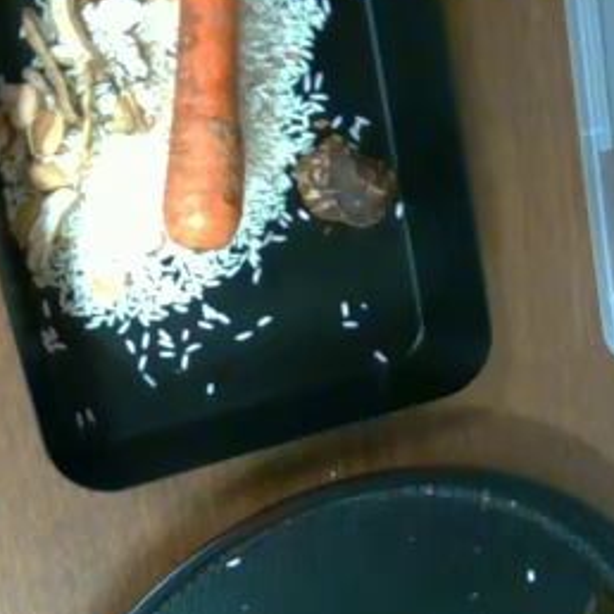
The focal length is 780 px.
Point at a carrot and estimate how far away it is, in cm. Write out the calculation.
Pixel: (203, 179)
Edge pixels: (177, 85), (237, 89)
Size in pixels = √((237 - 177)² + (89 - 85)²) = 60 px
Real size ≈ 2.2 cm
Distance = focal length × real size / size in pixels = 780 × 2.2 / 60 = 28.6 cm
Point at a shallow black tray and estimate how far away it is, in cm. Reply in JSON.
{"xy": [305, 381], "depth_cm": 34.4}
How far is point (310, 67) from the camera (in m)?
0.321
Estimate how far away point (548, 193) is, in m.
0.361
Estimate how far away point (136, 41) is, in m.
0.290
